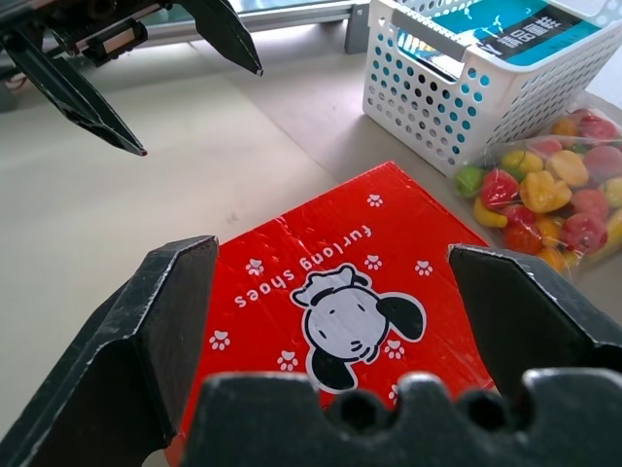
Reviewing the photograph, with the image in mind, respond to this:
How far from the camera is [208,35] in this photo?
8.96 inches

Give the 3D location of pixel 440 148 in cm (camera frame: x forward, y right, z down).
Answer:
(36.6, 12.8, -8.2)

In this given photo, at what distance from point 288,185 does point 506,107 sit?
0.19 metres

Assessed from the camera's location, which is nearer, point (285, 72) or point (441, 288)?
point (441, 288)

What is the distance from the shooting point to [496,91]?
0.954 feet

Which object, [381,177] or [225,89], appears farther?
[225,89]

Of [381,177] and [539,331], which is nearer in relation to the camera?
[539,331]

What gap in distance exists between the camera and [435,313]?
0.20 m

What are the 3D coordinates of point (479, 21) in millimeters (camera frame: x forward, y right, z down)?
(400, 182, -224)

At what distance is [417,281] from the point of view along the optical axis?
21.6 cm

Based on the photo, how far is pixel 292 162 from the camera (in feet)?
1.21

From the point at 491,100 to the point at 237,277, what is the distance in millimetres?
239

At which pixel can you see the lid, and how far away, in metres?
(334, 293), 0.209 metres

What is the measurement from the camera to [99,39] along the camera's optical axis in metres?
0.19

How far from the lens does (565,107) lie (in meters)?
0.40

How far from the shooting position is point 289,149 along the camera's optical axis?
1.249 ft

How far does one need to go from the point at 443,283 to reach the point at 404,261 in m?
0.03

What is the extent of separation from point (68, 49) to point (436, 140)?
299mm
